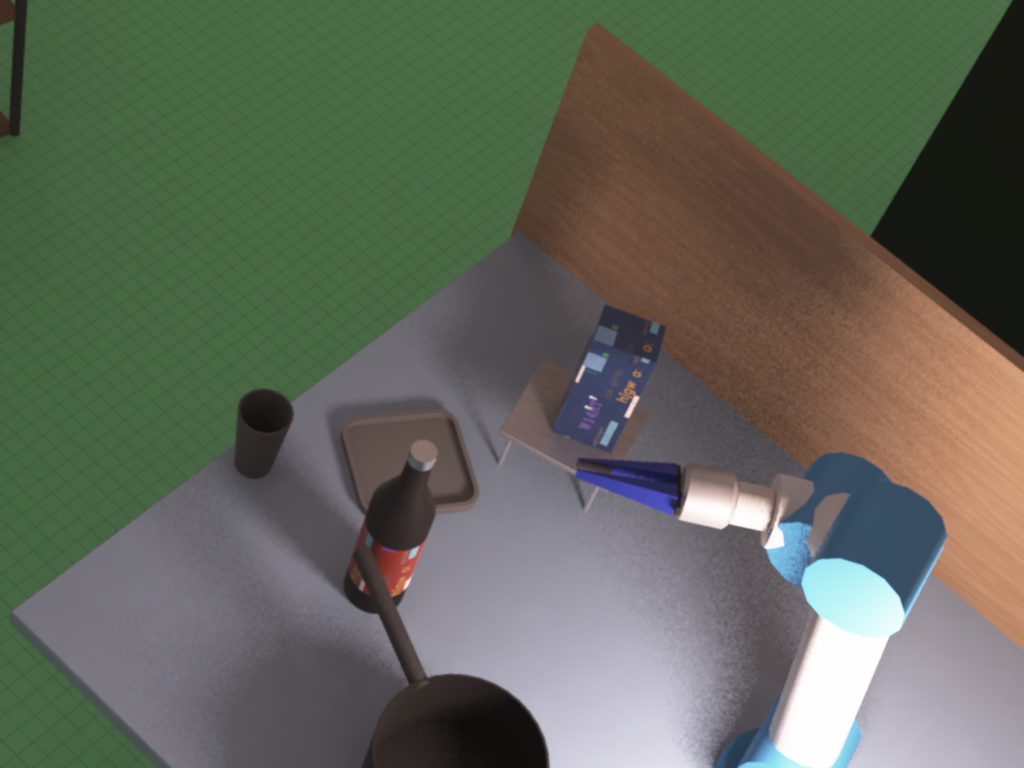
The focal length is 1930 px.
distance camera the tray @ (390, 446)
(in feet) Leave out the unit. -> 8.1
Determine whether the box @ (609, 378) is positioned farther from the camera than the spot at pixel (808, 590). Return a boolean. -> True
Quick one: depth of the cup @ (260, 431)? (in feet) Leave out the unit. -> 7.9
In this picture, how far from the camera is the bottle @ (395, 528)? (in feet) Leave out the unit. -> 7.2
Please report the distance between the lens and the spot at pixel (709, 164). (in feet) Leave out the unit. -> 8.0
